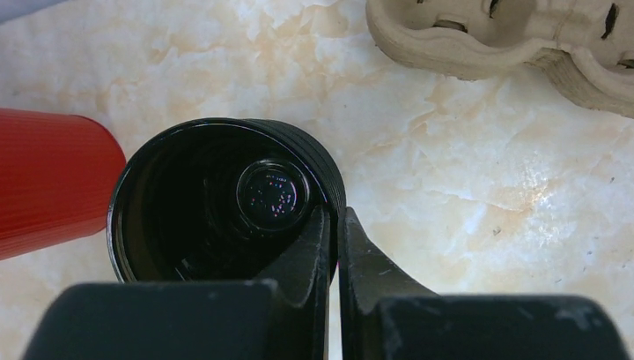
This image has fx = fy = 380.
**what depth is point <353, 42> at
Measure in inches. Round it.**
11

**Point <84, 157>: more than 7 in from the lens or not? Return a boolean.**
true

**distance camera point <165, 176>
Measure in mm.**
179

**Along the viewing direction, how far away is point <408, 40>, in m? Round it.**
0.20

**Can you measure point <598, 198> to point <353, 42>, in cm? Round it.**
21

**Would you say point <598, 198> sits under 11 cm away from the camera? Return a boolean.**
false

